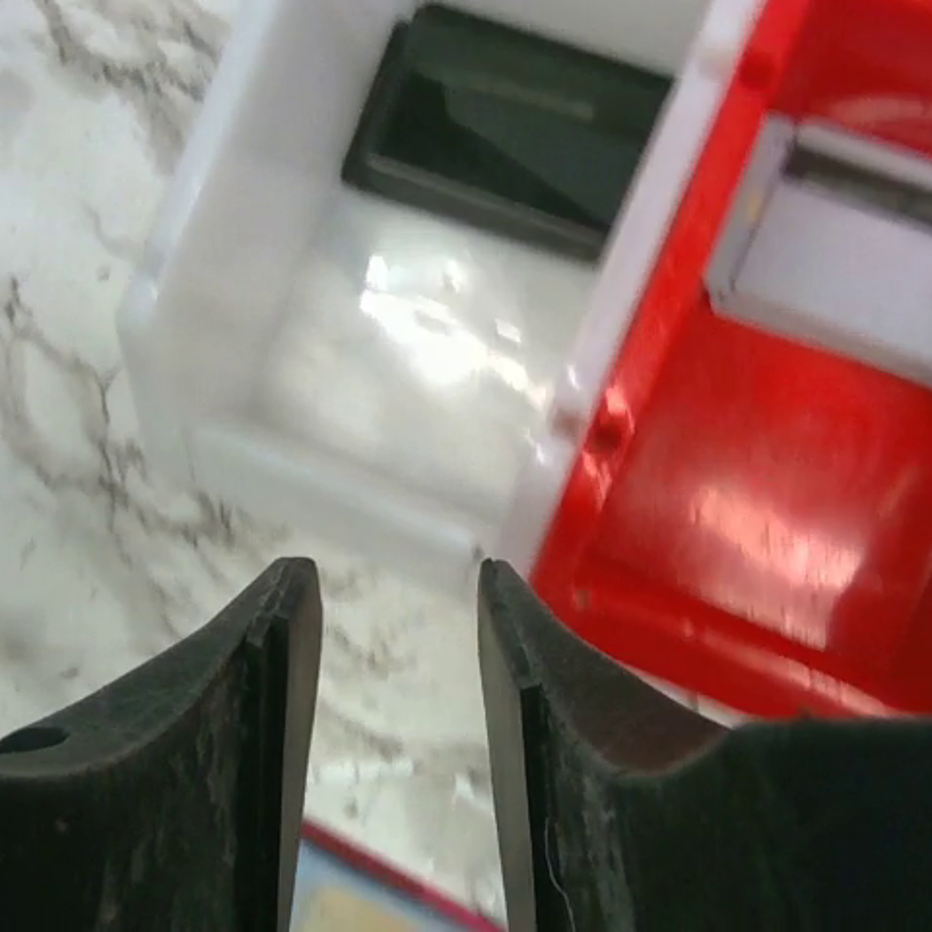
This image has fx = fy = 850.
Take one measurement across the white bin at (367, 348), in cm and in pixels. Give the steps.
True size ≈ 11.8 cm
Edge pixels: (194, 130), (631, 308)
Size in pixels = √((631 - 194)² + (308 - 130)²) = 472 px
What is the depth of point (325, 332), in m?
0.284
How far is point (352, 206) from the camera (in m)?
0.284
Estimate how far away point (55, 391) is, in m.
0.303
